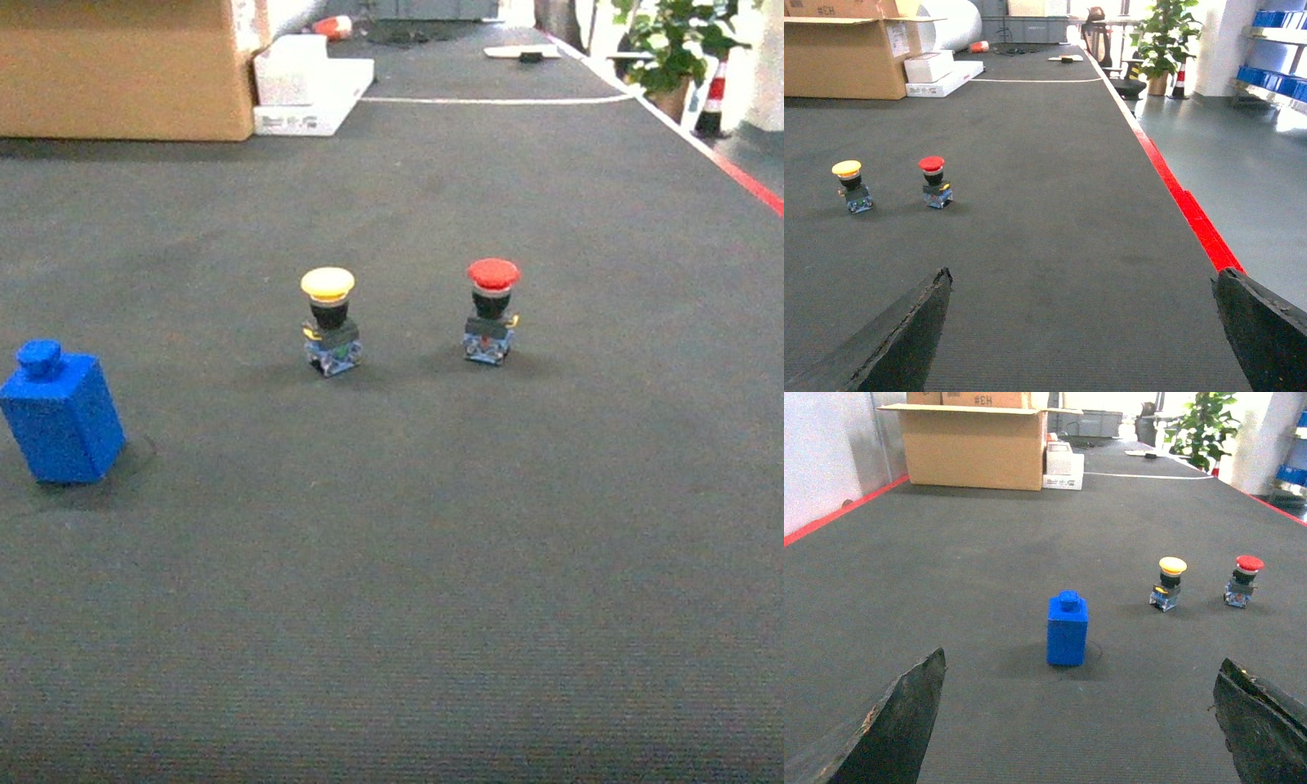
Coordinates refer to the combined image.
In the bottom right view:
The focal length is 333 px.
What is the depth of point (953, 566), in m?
0.648
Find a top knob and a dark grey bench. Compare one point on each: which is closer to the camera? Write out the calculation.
Top knob: pixel (1067, 597), depth ≈ 38.5 cm
Dark grey bench: pixel (947, 572), depth ≈ 62.6 cm
Comparison: 38.5 < 62.6
Answer: top knob
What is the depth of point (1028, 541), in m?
0.770
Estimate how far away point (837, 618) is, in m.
0.487
